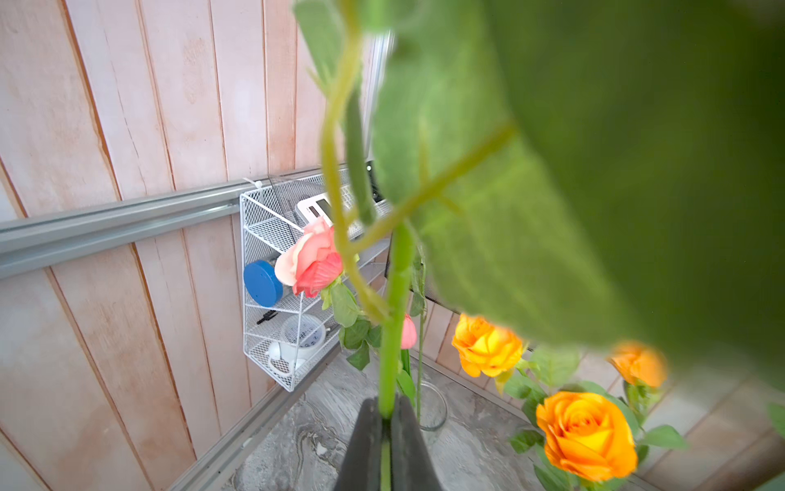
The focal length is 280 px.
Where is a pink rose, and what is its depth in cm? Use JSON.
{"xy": [309, 266], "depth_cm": 26.6}
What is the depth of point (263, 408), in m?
0.567
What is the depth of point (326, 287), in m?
0.287
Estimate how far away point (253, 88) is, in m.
0.377
